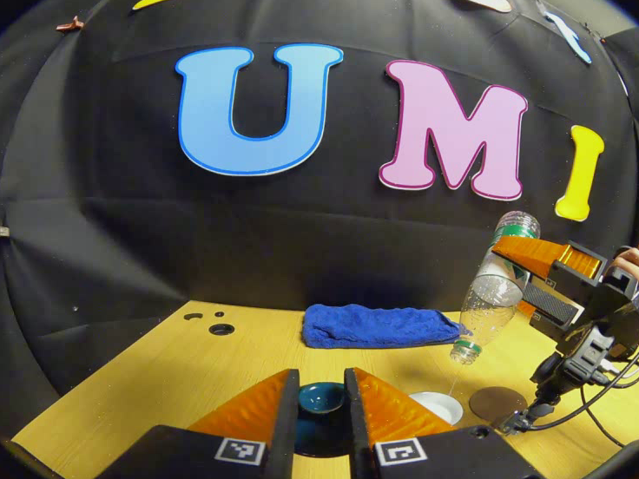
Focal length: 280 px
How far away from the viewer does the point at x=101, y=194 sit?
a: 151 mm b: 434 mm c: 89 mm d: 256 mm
b
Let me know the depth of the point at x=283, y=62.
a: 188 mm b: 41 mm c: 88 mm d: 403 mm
d
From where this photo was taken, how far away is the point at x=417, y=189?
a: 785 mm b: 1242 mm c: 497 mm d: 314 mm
c
